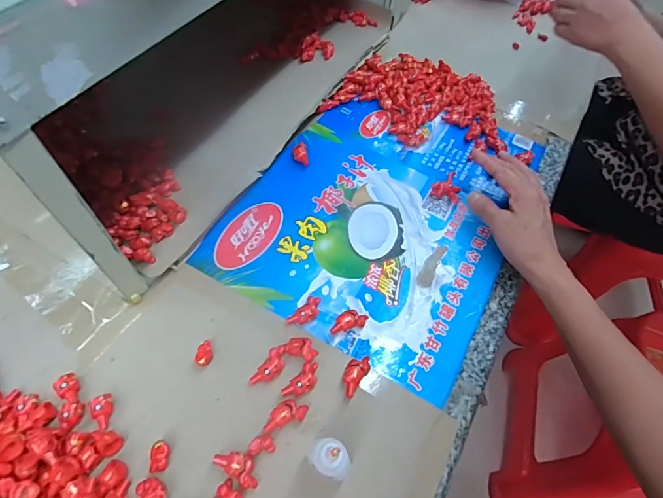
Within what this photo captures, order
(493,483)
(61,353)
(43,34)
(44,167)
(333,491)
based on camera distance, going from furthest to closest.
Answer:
(493,483) > (61,353) > (333,491) > (44,167) > (43,34)

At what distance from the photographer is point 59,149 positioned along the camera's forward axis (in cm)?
45.5

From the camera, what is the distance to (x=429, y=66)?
0.608 meters

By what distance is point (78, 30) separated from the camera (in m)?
0.235

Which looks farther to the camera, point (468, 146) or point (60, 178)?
point (468, 146)

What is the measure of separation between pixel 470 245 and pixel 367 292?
134 mm

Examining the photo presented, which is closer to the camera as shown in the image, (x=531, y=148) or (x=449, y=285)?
(x=449, y=285)

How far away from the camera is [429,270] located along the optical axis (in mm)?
444

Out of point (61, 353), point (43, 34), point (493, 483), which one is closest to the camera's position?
point (43, 34)

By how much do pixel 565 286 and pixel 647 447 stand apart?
0.457 ft

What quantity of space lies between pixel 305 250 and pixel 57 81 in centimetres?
26.7

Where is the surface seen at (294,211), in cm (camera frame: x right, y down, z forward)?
(-4.2, -4.6, 47.7)

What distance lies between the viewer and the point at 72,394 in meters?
0.365

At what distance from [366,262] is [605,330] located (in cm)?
23.2

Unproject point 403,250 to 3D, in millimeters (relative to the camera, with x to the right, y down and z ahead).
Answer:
(82, 0, 457)

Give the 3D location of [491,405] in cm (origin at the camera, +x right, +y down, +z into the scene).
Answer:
(40.7, 39.1, 105.2)

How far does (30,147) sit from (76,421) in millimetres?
226

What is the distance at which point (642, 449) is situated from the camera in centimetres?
34.2

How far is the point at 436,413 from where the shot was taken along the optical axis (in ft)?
1.235

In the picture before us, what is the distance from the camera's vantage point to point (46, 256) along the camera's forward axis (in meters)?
0.445

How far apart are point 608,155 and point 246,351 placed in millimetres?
726

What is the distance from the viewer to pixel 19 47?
0.705 feet

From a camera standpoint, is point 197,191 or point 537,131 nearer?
point 197,191
